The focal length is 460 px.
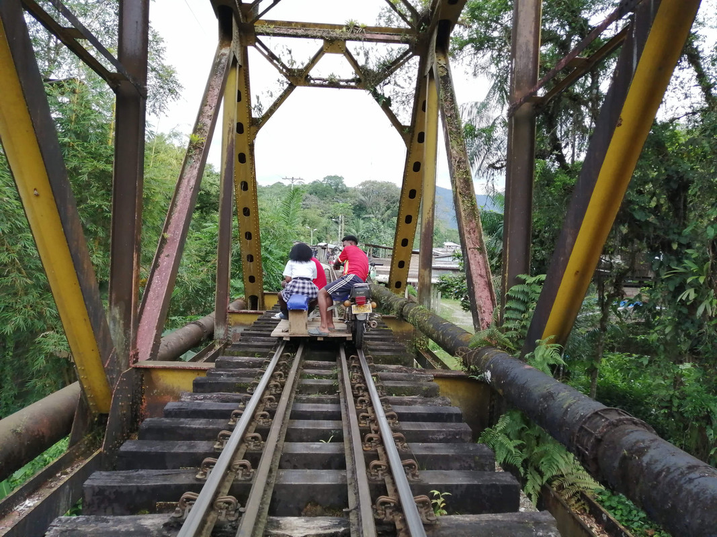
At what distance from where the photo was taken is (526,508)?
3.16 meters

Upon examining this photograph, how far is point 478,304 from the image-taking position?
4.49 metres

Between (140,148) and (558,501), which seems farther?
(140,148)

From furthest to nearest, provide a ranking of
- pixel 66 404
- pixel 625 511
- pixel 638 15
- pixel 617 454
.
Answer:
pixel 625 511 → pixel 66 404 → pixel 638 15 → pixel 617 454

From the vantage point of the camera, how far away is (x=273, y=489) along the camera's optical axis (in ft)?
7.60

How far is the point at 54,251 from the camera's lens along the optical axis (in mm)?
3105

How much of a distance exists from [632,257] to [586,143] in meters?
2.93

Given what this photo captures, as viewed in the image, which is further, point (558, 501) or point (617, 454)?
point (558, 501)

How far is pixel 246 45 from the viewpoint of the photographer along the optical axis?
7730mm

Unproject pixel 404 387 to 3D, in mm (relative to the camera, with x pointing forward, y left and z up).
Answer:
(4000, -404, -1040)

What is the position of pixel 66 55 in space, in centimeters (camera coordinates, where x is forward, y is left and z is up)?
(1077, 684, 501)

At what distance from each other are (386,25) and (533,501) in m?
9.25

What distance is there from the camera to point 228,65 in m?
6.12

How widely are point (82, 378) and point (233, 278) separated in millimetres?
11395

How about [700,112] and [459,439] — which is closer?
[459,439]

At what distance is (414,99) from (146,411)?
6861 mm

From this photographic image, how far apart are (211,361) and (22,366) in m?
6.18

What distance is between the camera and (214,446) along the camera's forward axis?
2.78 metres

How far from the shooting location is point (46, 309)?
8.23 metres

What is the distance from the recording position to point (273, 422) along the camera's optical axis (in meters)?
3.01

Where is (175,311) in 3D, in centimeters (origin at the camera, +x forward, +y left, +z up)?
(1405, 562, -131)

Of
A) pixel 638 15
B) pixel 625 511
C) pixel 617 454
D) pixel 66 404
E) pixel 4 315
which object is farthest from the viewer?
pixel 4 315

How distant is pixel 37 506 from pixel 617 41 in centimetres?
495
